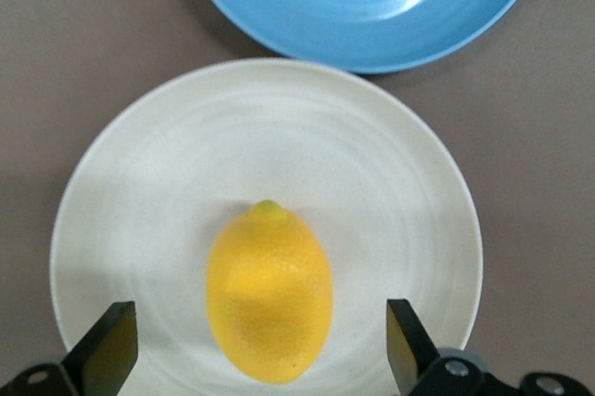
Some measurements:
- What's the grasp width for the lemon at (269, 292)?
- Roughly 2.3 inches
